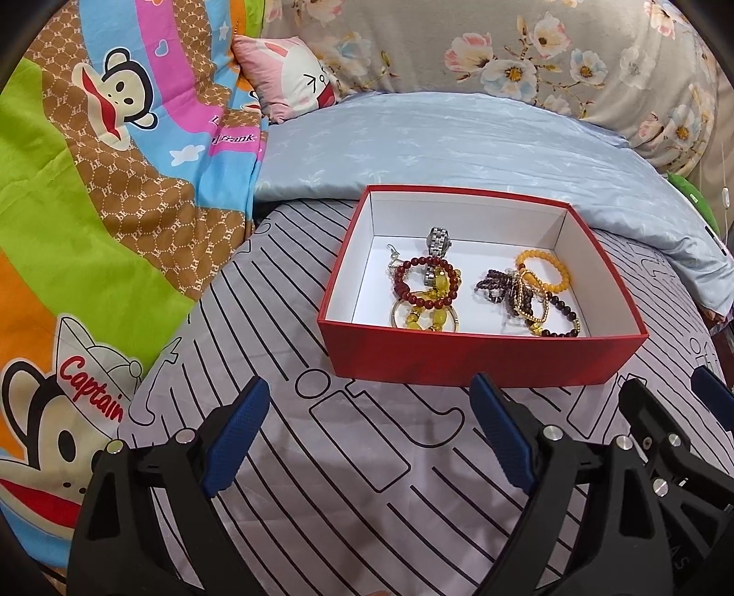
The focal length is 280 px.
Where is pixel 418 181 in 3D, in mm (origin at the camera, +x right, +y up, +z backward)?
(65, 149, -336)

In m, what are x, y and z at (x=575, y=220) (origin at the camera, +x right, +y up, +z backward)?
(0.218, 0.081, -0.228)

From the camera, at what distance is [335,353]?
0.581ft

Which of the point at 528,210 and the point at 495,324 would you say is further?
the point at 528,210

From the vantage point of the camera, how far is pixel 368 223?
289 millimetres

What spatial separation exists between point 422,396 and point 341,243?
0.19m

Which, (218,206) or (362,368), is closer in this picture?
(362,368)

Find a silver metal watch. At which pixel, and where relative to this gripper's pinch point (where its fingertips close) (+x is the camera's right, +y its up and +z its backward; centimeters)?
(437,249), offset (6.7, 8.1, -13.0)

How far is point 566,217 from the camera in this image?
24.7cm

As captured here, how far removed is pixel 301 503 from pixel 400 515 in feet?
0.20

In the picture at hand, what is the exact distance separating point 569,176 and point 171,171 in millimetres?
654

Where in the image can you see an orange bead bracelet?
(545, 271)

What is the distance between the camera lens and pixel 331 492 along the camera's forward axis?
0.14 meters

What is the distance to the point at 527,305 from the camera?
22.4 cm

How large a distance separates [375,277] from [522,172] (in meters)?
0.31

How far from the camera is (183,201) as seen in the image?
0.32 m

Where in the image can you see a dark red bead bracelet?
(427, 284)

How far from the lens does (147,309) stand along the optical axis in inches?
9.23

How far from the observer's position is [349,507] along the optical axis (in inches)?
5.42

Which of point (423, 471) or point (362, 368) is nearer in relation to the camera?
point (423, 471)
